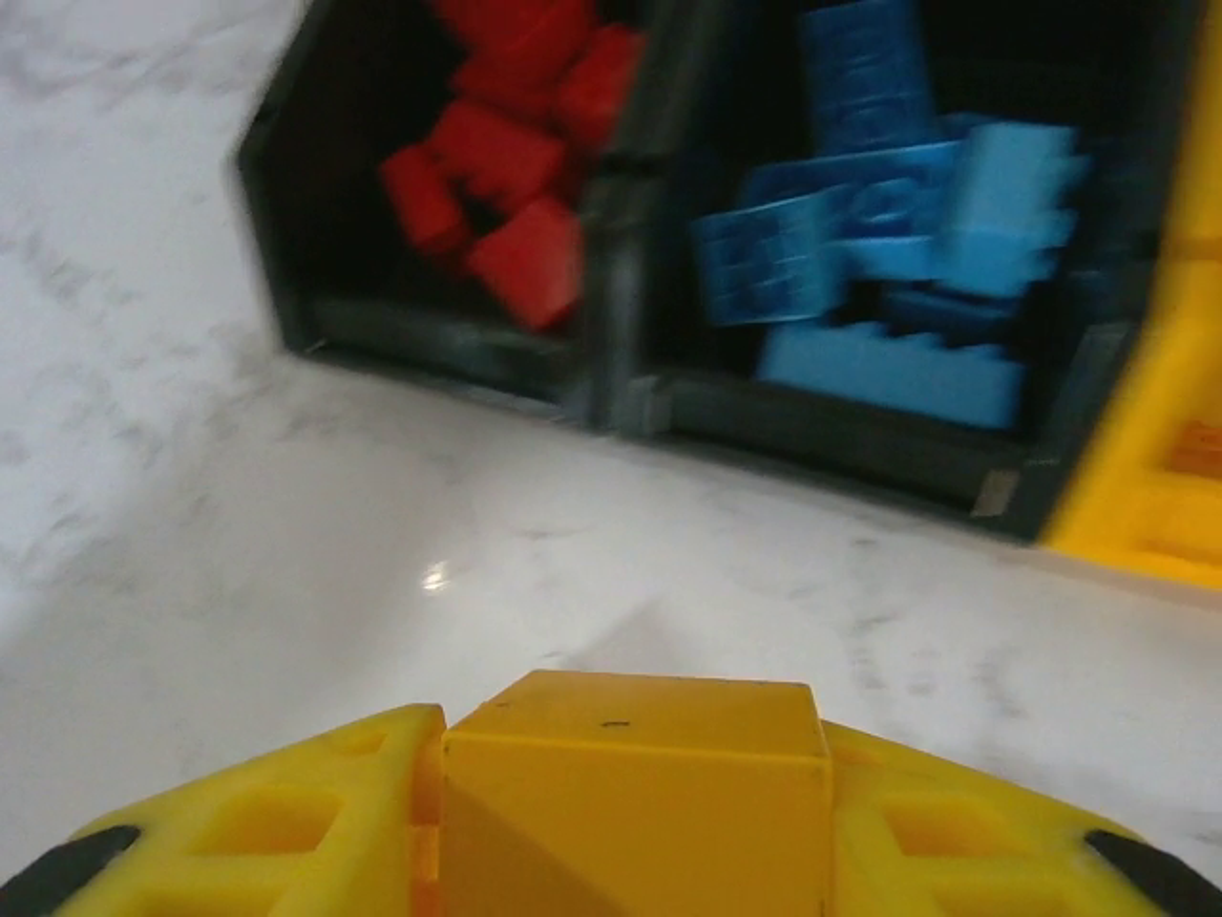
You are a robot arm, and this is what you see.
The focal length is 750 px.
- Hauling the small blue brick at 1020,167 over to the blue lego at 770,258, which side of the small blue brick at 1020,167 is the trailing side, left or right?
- right
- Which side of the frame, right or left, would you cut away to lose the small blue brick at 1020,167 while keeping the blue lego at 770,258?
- right
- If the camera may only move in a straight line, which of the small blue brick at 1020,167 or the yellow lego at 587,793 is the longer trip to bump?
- the small blue brick
